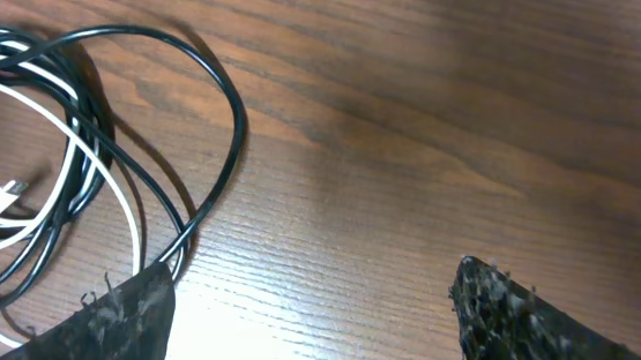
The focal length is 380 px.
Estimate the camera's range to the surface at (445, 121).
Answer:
Around 19.6 cm
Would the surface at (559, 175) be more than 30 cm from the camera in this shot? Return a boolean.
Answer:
False
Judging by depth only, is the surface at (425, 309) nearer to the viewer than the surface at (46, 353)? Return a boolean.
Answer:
False
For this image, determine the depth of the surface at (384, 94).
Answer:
Around 19.7 cm
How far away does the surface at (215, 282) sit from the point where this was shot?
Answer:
Around 19.4 cm
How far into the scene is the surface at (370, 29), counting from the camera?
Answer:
Around 19.7 cm
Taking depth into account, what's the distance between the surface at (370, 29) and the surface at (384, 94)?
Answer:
Around 3.6 cm
